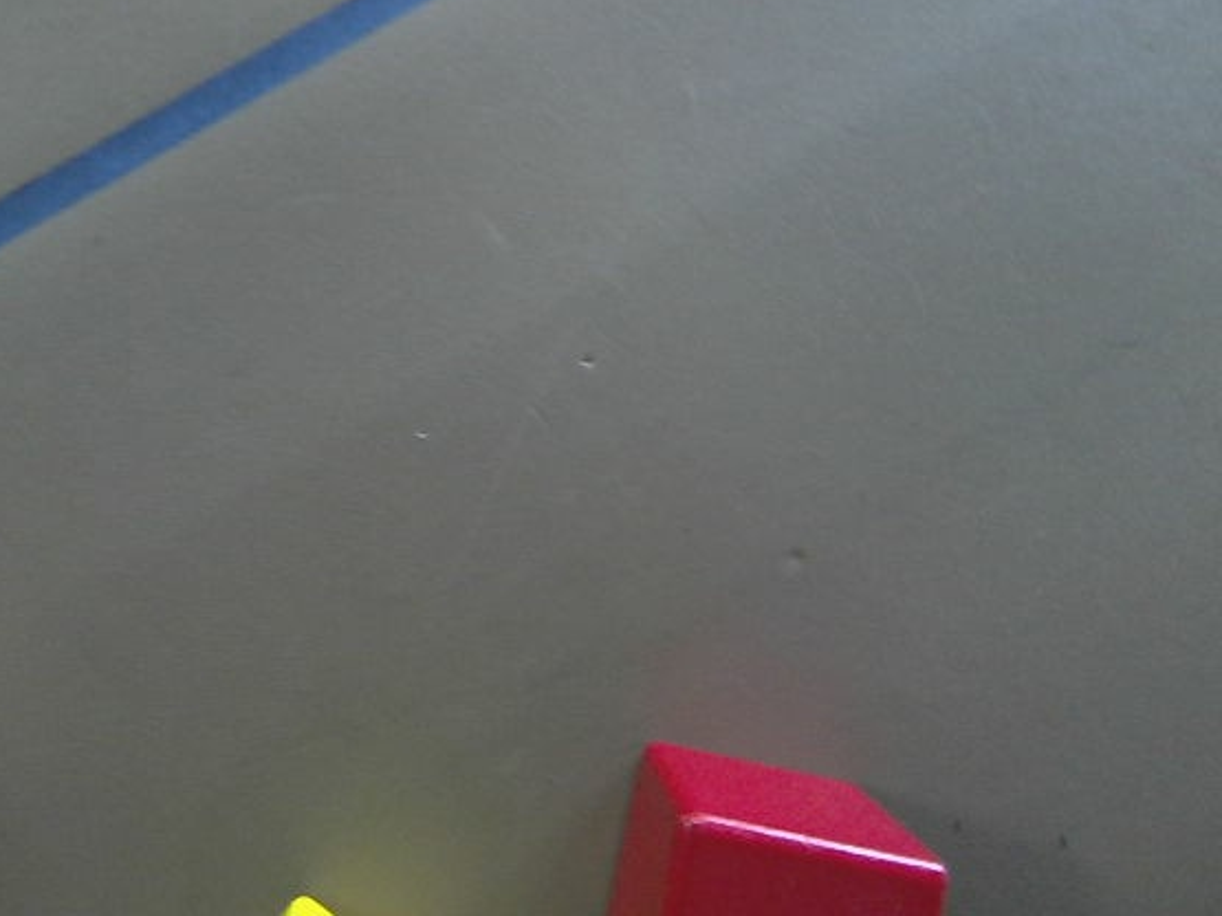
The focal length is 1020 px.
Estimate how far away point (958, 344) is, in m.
0.236
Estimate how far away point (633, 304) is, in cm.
23.4
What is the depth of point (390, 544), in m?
0.228
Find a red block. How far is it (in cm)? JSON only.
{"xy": [729, 837], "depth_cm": 18.0}
